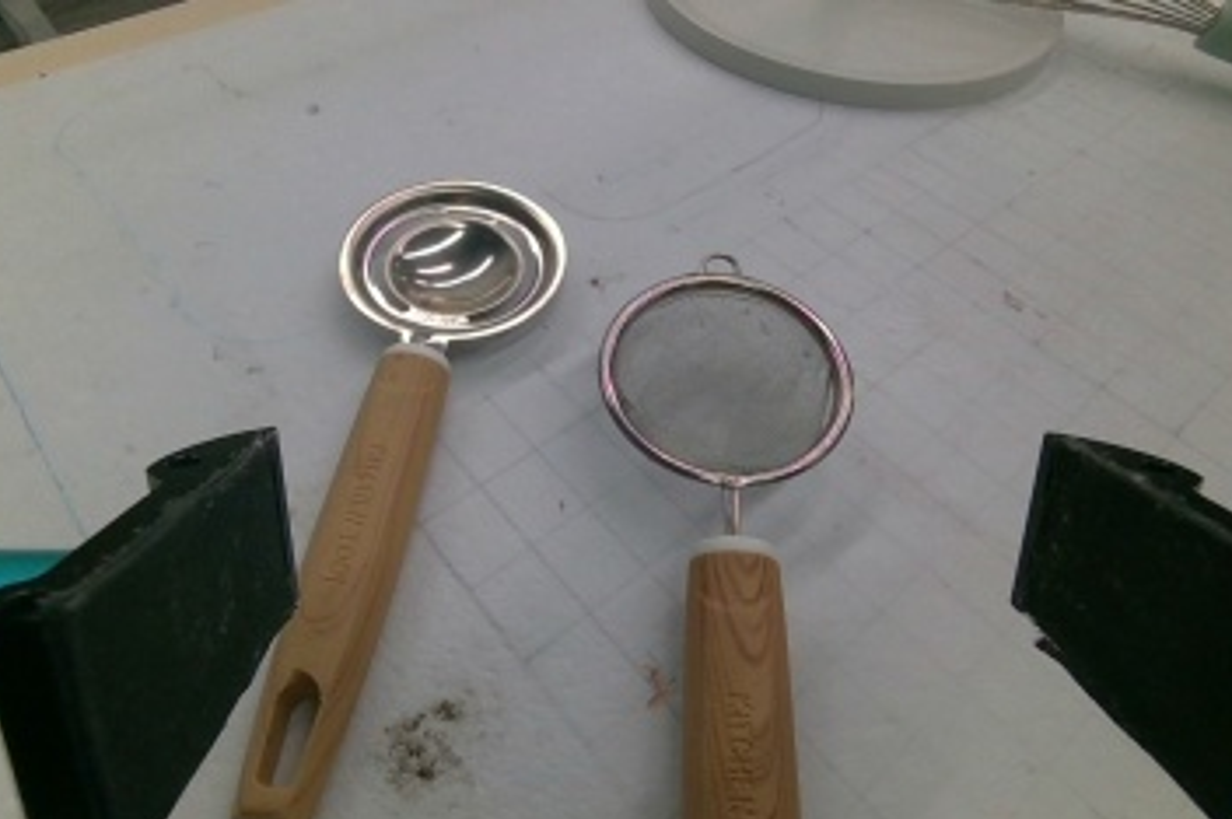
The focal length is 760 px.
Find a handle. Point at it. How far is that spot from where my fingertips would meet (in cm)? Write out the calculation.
Where the fingertips would meet: at (647, 461), depth ≈ 11.2 cm
Handle: at (740, 705), depth ≈ 15.5 cm
Forward = object depth - fingertip depth = 15.5 - 11.2 = 4.3 cm
Right of the fingertips ≈ 2.3 cm
Down from the fingertips ≈ 5.3 cm
Total distance = √(forward² + right² + down²) = √(4.3² + 2.3² + 5.3²) = 7.2 cm
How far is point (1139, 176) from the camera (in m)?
0.311
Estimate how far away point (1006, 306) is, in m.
0.263
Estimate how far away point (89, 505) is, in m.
0.205
